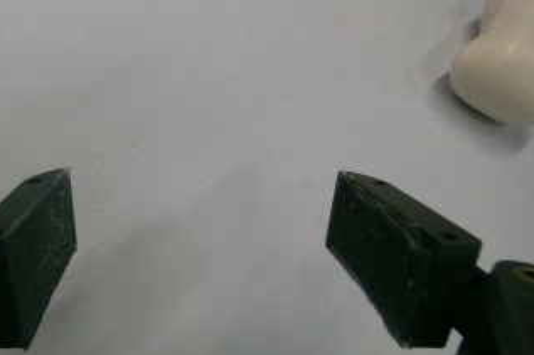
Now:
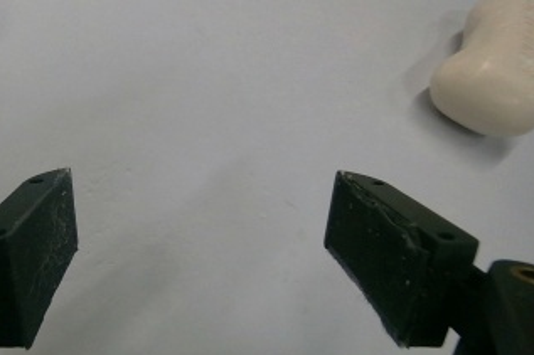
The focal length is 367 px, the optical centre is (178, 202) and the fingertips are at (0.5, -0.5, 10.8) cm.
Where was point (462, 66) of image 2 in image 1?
[487, 49]
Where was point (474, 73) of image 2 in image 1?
[500, 56]
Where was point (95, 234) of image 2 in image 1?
[96, 215]
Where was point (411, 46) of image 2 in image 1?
[428, 31]
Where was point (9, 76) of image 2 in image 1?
out of view
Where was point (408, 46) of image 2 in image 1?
[425, 30]
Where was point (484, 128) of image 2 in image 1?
[505, 116]
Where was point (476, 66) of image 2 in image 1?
[503, 48]
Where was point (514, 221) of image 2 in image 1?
out of view
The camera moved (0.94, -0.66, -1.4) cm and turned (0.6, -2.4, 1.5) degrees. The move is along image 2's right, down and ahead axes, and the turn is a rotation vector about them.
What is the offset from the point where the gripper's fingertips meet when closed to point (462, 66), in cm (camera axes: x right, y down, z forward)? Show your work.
In image 1: (487, 49)
Lens distortion: small
With the camera's turn undone = (487, 49) rotated by (-0.6, 2.4, -1.5) degrees = (508, 39)
Parallax in x = 508 − 462 = 46 px
Pixels from centre = 508 − 178 = 330 px
Depth = (focal length × move right − pixels from centre × move ahead) / parallax = (367 × 0.94 − 330 × (-1.4)) / 46 = (344.98 − (-462)) / 46 = 806.98 / 46 = 17.5 cm
Right of the camera ≈ 13.7 cm
Down from the camera ≈ -6.6 cm
Offset = (right, down, depth) − fingertips = (13.7, -6.6, 17.5) − (0.5, -0.5, 10.8) = (13.2, -6.1, 6.7) cm
Would the fingertips close on that exact spot? no
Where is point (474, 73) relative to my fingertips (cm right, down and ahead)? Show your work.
In image 1: (500, 56)
Lens distortion: small
With the camera's turn undone = (500, 56) rotated by (-0.6, 2.4, -1.5) degrees = (523, 46)
Parallax in x = 523 − 474 = 49 px
Pixels from centre = 523 − 178 = 345 px
Depth = (focal length × move right − pixels from centre × move ahead) / parallax = (367 × 0.94 − 345 × (-1.4)) / 49 = (344.98 − (-483)) / 49 = 827.98 / 49 = 16.9 cm
Right of the camera ≈ 13.8 cm
Down from the camera ≈ -6.0 cm
Offset = (right, down, depth) − fingertips = (13.8, -6.0, 16.9) − (0.5, -0.5, 10.8) = (13.3, -5.5, 6.1) cm
Would the fingertips close on that exact spot? no
